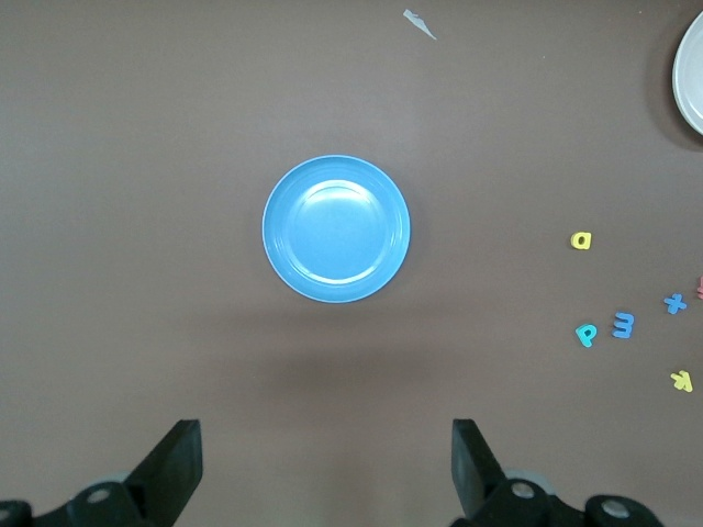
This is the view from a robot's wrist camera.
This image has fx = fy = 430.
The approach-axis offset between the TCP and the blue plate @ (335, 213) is 428 millimetres.
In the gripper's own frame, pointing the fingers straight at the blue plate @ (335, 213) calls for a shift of 17 millimetres left and 100 millimetres up.
